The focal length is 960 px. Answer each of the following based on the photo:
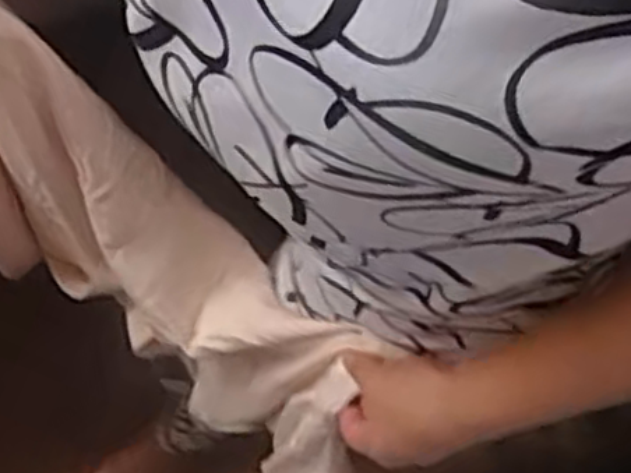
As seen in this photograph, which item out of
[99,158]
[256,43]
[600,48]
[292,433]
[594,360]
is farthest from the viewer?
[292,433]

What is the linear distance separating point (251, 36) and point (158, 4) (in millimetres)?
52

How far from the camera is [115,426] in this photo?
116.2 centimetres

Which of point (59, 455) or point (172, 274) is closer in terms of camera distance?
point (172, 274)

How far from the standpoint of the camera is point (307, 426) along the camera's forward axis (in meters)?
0.667

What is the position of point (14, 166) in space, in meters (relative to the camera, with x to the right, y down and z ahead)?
(-0.209, -0.049, 0.652)

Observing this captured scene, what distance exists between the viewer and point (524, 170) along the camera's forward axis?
245 mm

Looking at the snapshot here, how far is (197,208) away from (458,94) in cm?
53.0

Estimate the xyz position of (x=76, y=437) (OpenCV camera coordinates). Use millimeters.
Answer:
(-291, 244, 1145)

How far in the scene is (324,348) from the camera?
627 mm

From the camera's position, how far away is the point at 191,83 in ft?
1.163

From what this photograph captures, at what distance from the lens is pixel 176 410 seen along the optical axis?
1127mm

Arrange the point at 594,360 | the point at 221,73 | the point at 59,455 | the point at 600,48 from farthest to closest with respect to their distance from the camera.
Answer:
the point at 59,455
the point at 594,360
the point at 221,73
the point at 600,48

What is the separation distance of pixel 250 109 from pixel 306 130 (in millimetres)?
35

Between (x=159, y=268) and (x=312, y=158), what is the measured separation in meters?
0.408

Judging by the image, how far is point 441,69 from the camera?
0.755ft

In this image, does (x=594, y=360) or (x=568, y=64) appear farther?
(x=594, y=360)

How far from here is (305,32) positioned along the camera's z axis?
0.857 ft

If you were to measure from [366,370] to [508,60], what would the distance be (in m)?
0.370

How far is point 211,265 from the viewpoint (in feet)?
2.460

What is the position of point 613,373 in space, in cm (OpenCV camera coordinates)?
(12.8, 5.9, 42.2)

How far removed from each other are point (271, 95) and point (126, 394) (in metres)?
0.916

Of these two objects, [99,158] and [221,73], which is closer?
[221,73]
